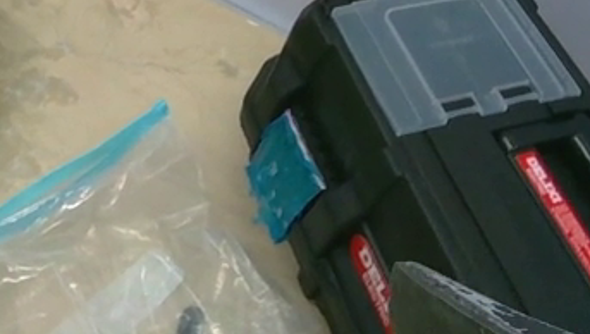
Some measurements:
(1) How much further from the lens than pixel 346,40 is pixel 227,160, in mm?
Solution: 176 millimetres
